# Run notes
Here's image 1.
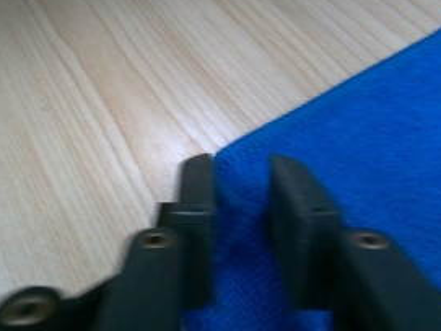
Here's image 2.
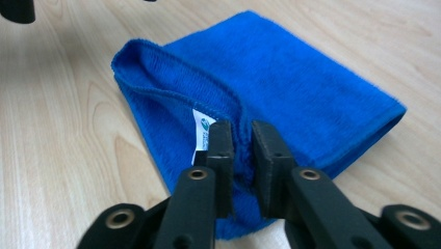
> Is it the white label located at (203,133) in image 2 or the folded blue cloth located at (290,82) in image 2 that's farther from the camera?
the folded blue cloth
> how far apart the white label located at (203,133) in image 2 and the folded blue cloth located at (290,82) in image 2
7.6 centimeters
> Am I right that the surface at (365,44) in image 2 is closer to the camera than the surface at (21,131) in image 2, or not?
no
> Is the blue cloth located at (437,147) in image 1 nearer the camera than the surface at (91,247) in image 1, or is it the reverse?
the surface at (91,247) in image 1
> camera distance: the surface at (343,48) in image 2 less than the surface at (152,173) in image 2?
no
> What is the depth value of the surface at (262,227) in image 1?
9.6 centimeters
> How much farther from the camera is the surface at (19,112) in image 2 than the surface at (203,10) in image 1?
3.1 centimeters
